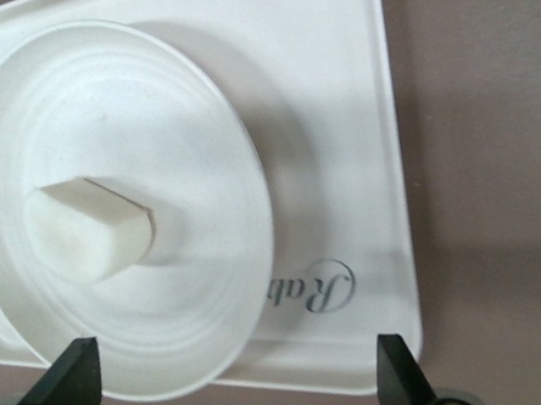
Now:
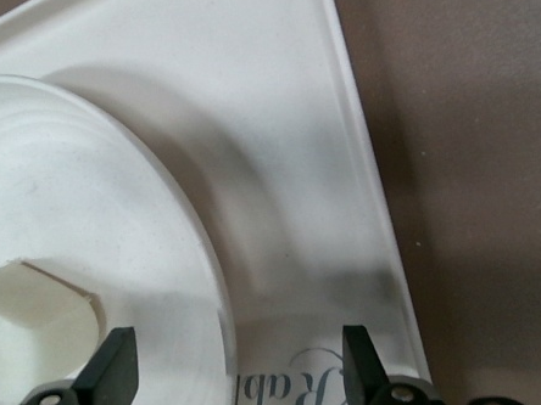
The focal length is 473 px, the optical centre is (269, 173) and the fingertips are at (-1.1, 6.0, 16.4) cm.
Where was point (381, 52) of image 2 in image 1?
[408, 39]
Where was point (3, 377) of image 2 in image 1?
[80, 261]
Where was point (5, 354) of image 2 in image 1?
[85, 243]
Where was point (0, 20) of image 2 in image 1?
out of view
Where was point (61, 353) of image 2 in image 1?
[126, 247]
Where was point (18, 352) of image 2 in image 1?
[97, 241]
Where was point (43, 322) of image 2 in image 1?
[116, 222]
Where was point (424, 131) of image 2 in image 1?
[432, 100]
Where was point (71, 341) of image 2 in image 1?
[133, 239]
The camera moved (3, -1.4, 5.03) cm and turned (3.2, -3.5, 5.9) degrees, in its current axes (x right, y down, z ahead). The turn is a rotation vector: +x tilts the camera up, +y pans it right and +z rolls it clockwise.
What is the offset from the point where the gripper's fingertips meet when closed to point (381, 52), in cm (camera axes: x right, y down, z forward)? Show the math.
Same point in image 1: (408, 39)
Lens distortion: small
With the camera's turn undone = (408, 39) rotated by (-3.2, 3.5, -5.9) degrees = (424, 50)
Parallax in x = 424 - 381 = 43 px
Pixels from centre = 424 - 269 = 155 px
Depth = (focal length * move right - pixels from centre * move ahead) / parallax = (473 * 3 - 155 * 5.03) / 43 = (1419 - 779.65) / 43 = 639.35 / 43 = 14.9 cm
Right of the camera = (x - centre x) * depth / focal length = (381 - 269) * 14.9 / 473 = 3.5 cm
Down from the camera = (y - centre y) * depth / focal length = (52 - 173) * 14.9 / 473 = -3.8 cm
From the fingertips = (right, down, depth) - fingertips = (3.5, -3.8, 14.9) - (-1.1, 6.0, 16.4) = (4.6, -9.8, -1.5) cm
Would closing now pinch that exact spot? no
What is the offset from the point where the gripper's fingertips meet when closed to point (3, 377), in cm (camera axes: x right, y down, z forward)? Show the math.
Same point in image 1: (80, 261)
Lens distortion: small
With the camera's turn undone = (80, 261) rotated by (-3.2, 3.5, -5.9) degrees = (122, 304)
Parallax in x = 122 - 3 = 119 px
Pixels from centre = 122 - 269 = -147 px
Depth = (focal length * move right - pixels from centre * move ahead) / parallax = (473 * 3 - (-147) * 5.03) / 119 = (1419 - (-739.41)) / 119 = 2158.41 / 119 = 18.1 cm
Right of the camera ≈ -10.3 cm
Down from the camera ≈ 8.0 cm
From the fingertips = (right, down, depth) - fingertips = (-10.3, 8.0, 18.1) - (-1.1, 6.0, 16.4) = (-9.2, 2.0, 1.7) cm
Would closing now pinch that exact spot? no
